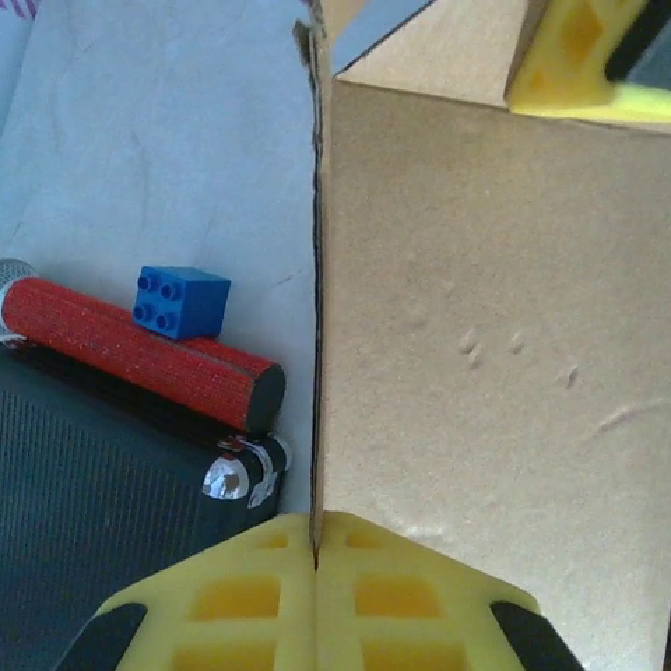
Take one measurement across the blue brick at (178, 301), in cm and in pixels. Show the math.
True span ≈ 4.8 cm
Edge pixels: (137, 293), (225, 312)
Apparent span = √((225 − 137)² + (312 − 293)²) = 90 px
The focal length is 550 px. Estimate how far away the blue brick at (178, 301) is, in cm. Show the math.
Depth = focal length × true span / apparent span = 550 × 4.8 / 90 = 29.3 cm
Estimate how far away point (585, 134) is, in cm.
12.7
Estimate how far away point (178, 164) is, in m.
0.319
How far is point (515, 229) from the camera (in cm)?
12.5
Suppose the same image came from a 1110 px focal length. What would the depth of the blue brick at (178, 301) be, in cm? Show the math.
Depth = focal length × true span / apparent span = 1110 × 4.8 / 90 = 59.2 cm
